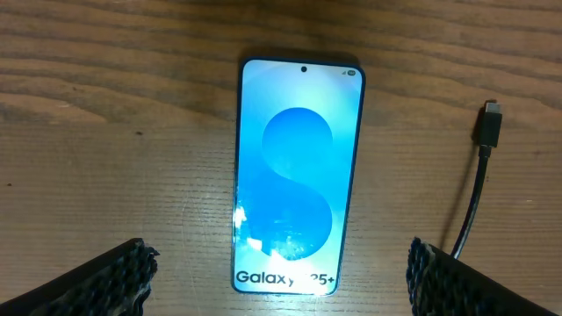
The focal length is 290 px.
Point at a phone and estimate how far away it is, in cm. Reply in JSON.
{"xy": [299, 96], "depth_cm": 16.9}
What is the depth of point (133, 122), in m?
0.175
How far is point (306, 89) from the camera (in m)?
0.169
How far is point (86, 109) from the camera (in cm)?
17.2
